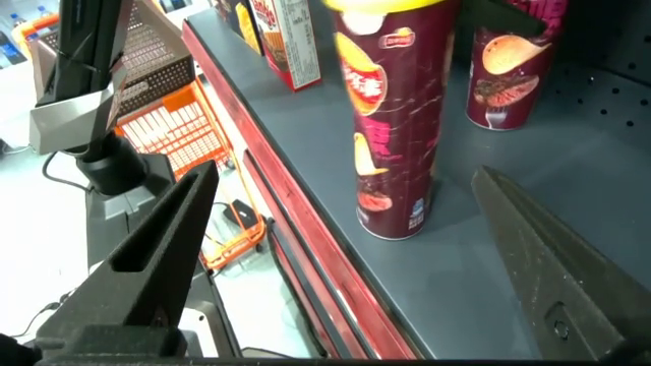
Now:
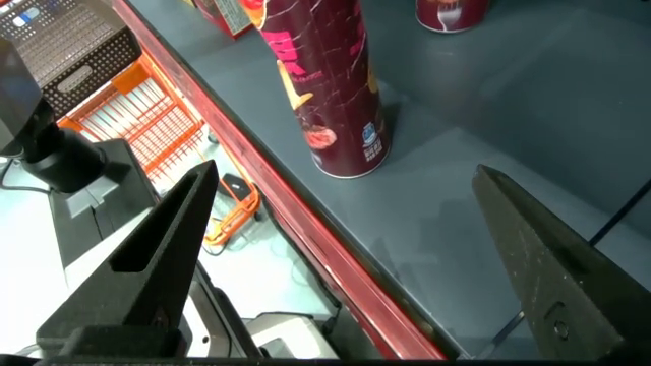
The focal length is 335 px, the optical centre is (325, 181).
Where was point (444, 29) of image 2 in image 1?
[489, 127]
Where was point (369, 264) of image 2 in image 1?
[400, 323]
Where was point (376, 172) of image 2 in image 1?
[413, 239]
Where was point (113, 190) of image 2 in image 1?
[149, 201]
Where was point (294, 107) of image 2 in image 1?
[362, 173]
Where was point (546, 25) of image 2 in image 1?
[574, 140]
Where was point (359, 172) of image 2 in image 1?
[398, 236]
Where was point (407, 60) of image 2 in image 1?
[450, 144]
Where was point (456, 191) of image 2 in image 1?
[485, 271]
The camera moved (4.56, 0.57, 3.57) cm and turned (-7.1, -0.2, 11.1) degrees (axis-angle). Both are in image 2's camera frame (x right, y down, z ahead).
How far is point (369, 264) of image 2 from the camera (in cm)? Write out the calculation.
In image 1: (400, 323)
Lens distortion: small
Without the rotation = (400, 323) rotated by (7.1, 0.2, -11.1) degrees = (419, 260)
Disparity in x = 419 - 369 = 50 px
Pixels from centre = 419 - 325 = 94 px
Depth = (focal length * move right - pixels from centre * move ahead) / disparity = (335 * 4.56 - 94 * 3.57) / 50 = (1527.6 - 335.58) / 50 = 1192.02 / 50 = 23.8 cm
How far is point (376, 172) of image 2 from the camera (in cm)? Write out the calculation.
In image 1: (413, 239)
Lens distortion: small
Without the rotation = (413, 239) rotated by (7.1, 0.2, -11.1) degrees = (419, 179)
Disparity in x = 419 - 376 = 43 px
Pixels from centre = 419 - 325 = 94 px
Depth = (focal length * move right - pixels from centre * move ahead) / disparity = (335 * 4.56 - 94 * 3.57) / 43 = (1527.6 - 335.58) / 43 = 1192.02 / 43 = 27.7 cm
